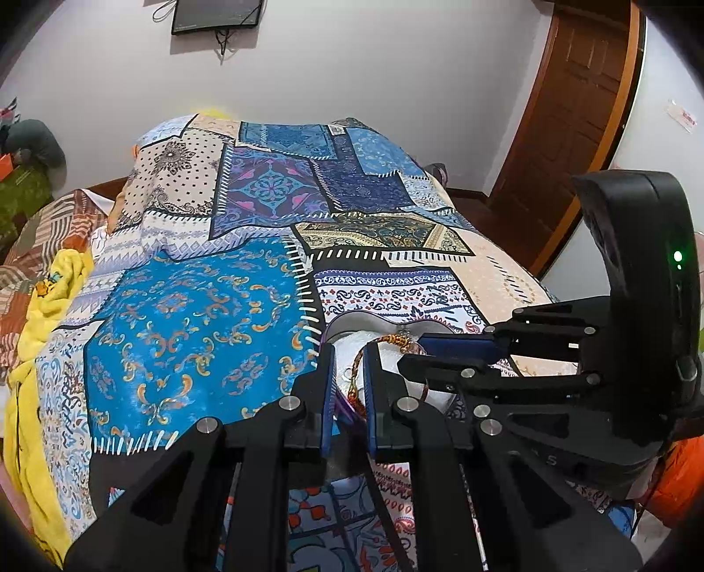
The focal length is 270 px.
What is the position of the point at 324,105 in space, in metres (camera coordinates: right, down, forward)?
(-0.148, -0.928, 1.184)

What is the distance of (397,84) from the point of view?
3.934 ft

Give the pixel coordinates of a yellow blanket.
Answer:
(40, 335)

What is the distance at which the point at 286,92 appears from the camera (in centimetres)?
106.3

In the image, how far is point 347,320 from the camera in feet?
0.609

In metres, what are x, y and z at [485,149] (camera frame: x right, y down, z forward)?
(1.030, -1.043, 1.734)

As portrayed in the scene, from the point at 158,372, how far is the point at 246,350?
0.073 meters

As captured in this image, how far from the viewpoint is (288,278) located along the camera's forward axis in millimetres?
263

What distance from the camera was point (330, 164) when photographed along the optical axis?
0.615 meters

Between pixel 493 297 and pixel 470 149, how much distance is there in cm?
186.6

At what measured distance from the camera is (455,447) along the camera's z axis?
0.062 metres

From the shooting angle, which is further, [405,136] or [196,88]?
[405,136]

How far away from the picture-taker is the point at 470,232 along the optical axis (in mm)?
433

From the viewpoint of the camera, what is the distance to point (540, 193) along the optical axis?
147.9 centimetres

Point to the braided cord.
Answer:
(357, 359)

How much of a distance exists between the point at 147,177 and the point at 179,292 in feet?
1.169

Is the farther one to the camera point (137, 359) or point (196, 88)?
point (196, 88)

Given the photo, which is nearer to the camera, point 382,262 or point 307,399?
point 307,399

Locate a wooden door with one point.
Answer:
[568, 115]

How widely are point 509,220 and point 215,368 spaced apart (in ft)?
7.100

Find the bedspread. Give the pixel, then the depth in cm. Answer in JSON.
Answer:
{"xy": [194, 308], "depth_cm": 19.6}
